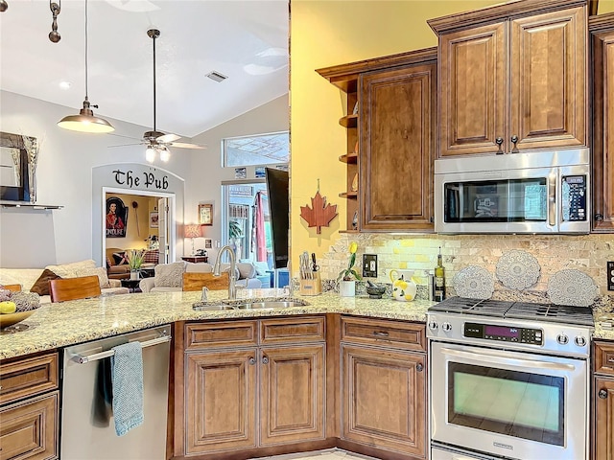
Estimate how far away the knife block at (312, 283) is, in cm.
327.7
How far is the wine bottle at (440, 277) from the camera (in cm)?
304.5
